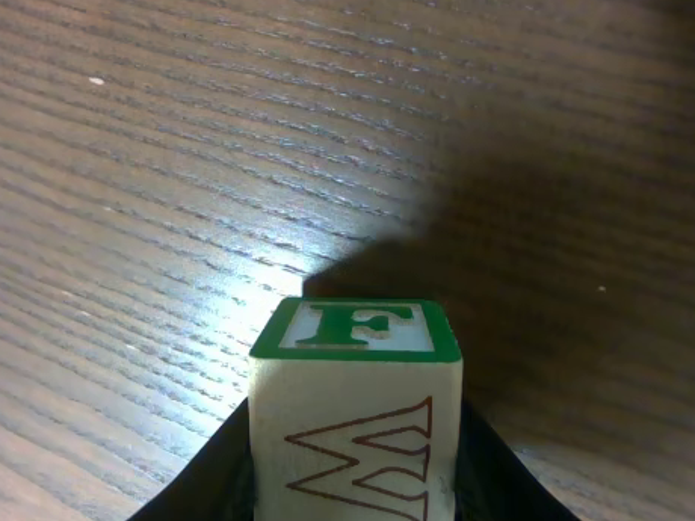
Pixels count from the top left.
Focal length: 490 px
Q: How far would I have to move to get from the gripped block at (352, 410) to the spot at (77, 435) in a straight line in cm?
A: roughly 8.5 centimetres
Q: Find the depth of the gripped block at (352, 410). Answer in cm.
A: roughly 7.3 centimetres
Q: Compute the norm of the vector from the spot at (127, 174) to the spot at (348, 446). Answer in cm.
A: roughly 7.2 centimetres
Q: depth of the spot at (348, 446)
Answer in cm.
A: roughly 7.4 centimetres
Q: depth of the spot at (127, 174)
Answer in cm.
A: roughly 10.4 centimetres
Q: Find the depth of the spot at (108, 169). Answer in cm.
A: roughly 10.4 centimetres
Q: depth check: the spot at (163, 109) beyond the spot at (14, 364)? Return a boolean.
A: false
Q: Is the gap between the camera and the spot at (77, 435) smaller than 5 centimetres? Return a boolean.
A: false
